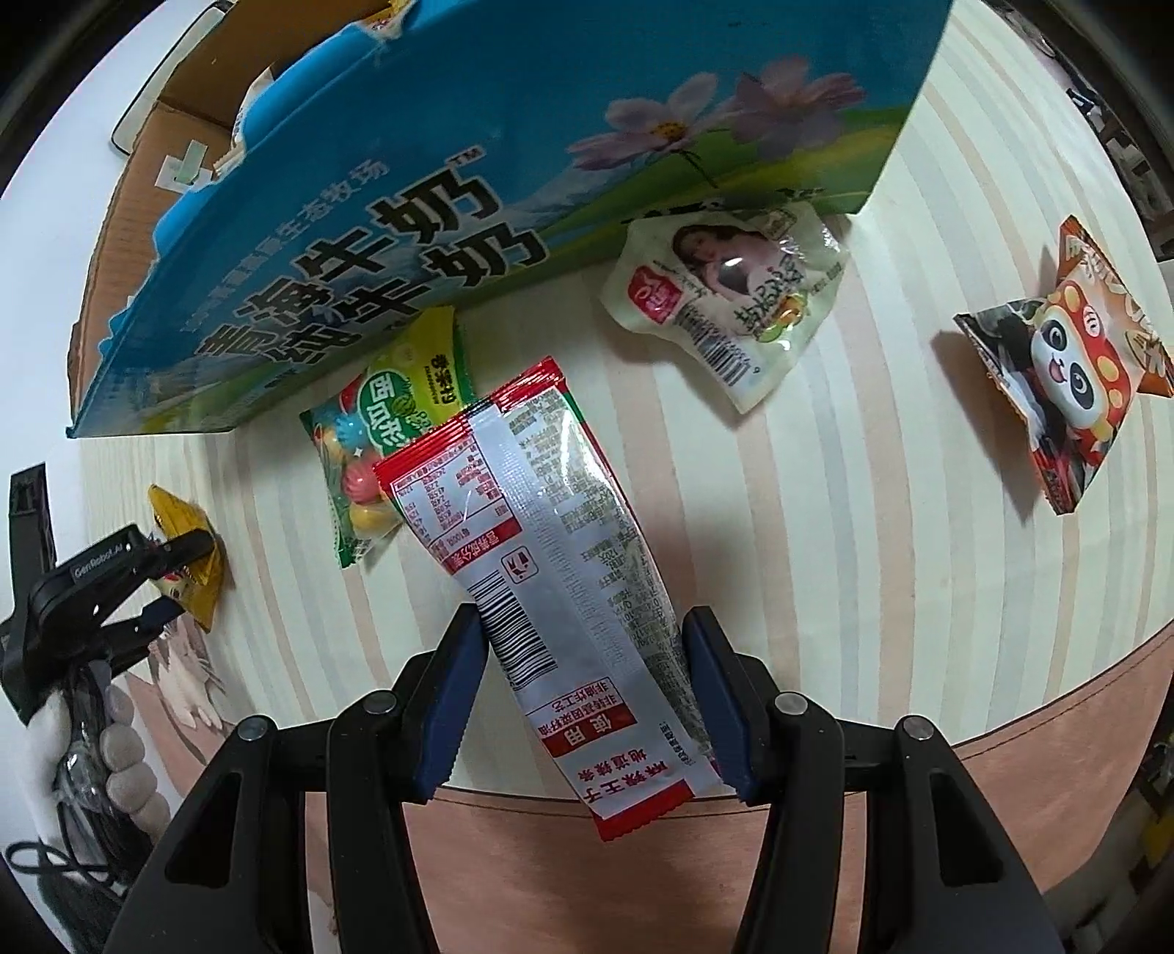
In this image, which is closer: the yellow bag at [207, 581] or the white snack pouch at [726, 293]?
The white snack pouch is closest.

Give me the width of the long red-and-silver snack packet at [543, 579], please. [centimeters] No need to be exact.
The long red-and-silver snack packet at [543, 579]: about 5 cm.

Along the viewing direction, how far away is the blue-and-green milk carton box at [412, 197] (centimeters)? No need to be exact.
The camera is 8 cm from the blue-and-green milk carton box at [412, 197].

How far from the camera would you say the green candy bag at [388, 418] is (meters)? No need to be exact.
It's about 0.16 m away.

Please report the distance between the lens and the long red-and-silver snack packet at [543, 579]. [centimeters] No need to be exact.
10 cm.

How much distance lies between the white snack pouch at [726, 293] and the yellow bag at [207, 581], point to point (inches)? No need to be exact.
~12 in

